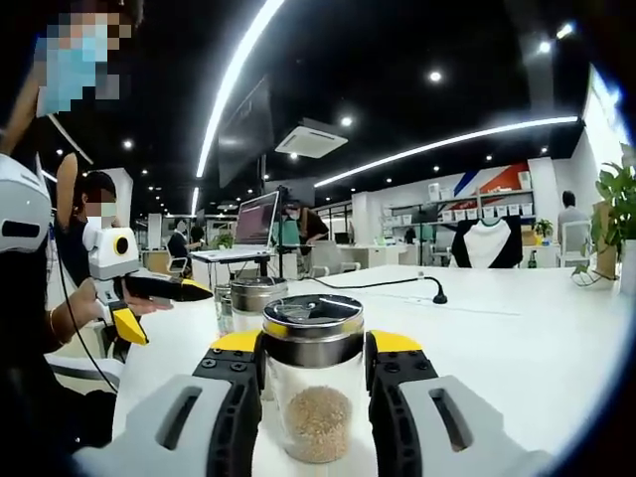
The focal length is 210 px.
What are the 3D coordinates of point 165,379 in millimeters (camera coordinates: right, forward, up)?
(-177, 157, -166)

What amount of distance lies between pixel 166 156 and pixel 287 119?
2.77 meters

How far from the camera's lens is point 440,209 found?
4515mm

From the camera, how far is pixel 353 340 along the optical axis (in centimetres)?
9.5

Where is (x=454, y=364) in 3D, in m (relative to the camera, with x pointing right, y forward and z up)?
(0.171, 0.181, -0.155)

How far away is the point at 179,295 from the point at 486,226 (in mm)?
1282

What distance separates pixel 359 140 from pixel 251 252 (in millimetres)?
3771

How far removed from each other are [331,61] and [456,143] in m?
3.27

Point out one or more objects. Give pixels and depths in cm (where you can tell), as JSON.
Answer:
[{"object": "white table", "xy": [517, 338]}, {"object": "brown-seasoning bottle", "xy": [314, 382], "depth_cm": 8.8}]

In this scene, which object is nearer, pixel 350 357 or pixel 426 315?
pixel 350 357

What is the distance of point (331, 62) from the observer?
1823mm

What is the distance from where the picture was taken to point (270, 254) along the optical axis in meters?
0.79

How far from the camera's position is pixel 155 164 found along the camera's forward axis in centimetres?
360.4

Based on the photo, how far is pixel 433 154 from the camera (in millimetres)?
4058

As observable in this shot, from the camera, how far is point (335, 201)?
5.83 meters

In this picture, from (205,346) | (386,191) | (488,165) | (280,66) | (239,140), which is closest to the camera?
(205,346)

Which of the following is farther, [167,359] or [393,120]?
[393,120]

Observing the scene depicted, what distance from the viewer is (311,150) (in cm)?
350.9
